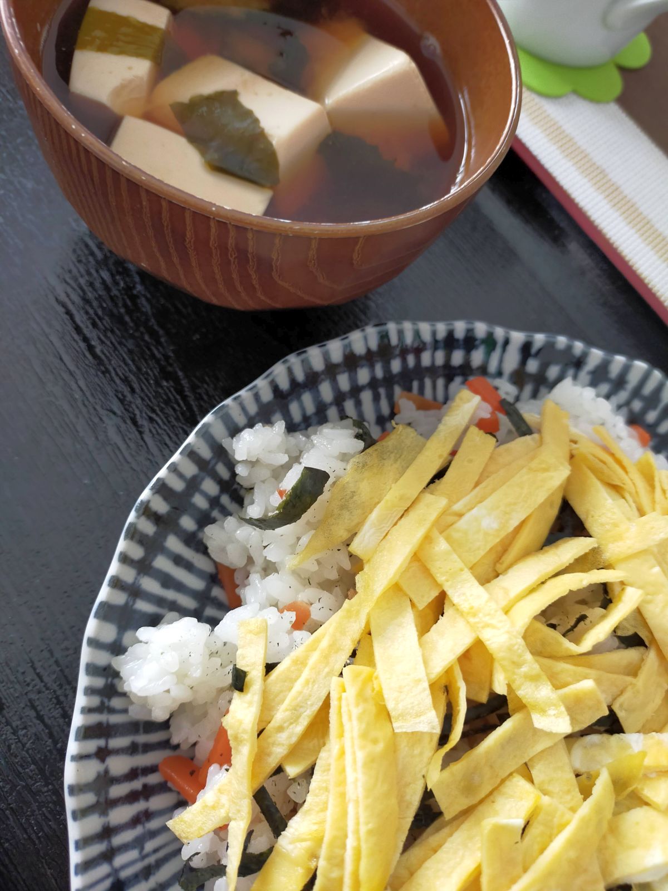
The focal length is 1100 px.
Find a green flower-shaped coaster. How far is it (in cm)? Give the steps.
Pixel: (583, 77)
Edge pixels: (523, 80), (646, 64)
Apparent size = √((646 − 523)² + (80 − 64)²) = 124 px
Real size ≈ 3.7 cm
Depth = focal length × real size / apparent size = 1100 × 3.7 / 124 = 32.8 cm
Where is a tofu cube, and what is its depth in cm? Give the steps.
Pixel: (256, 96)
Edge pixels: (166, 78), (326, 133)
Apparent size = √((326 − 166)² + (133 − 78)²) = 169 px
Real size ≈ 3.7 cm
Depth = focal length × real size / apparent size = 1100 × 3.7 / 169 = 24.1 cm
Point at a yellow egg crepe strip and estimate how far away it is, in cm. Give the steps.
Pixel: (333, 641)
Edge pixels: (256, 786), (432, 497)
Apparent size = √((432 − 256)² + (786 − 497)²) = 338 px
Real size ≈ 6.9 cm
Depth = focal length × real size / apparent size = 1100 × 6.9 / 338 = 22.5 cm
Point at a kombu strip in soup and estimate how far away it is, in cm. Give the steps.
Pixel: (229, 136)
Edge pixels: (188, 101), (278, 179)
Apparent size = √((278 − 188)² + (179 − 101)²) = 119 px
Real size ≈ 2.6 cm
Depth = focal length × real size / apparent size = 1100 × 2.6 / 119 = 24.0 cm
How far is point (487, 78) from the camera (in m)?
0.25
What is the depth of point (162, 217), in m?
0.21
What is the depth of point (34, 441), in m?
0.25
